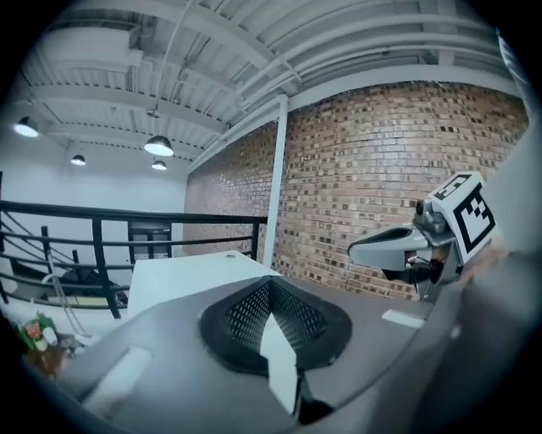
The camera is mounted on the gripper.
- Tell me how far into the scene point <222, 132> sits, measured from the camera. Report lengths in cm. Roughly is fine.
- ~256 centimeters
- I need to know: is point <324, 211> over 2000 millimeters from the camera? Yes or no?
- no
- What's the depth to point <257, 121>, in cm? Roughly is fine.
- ~188 centimeters
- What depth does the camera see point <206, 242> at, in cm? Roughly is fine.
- ~106 centimeters
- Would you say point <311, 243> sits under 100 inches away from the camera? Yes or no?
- yes
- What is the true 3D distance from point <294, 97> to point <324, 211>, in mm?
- ~1608 millimeters
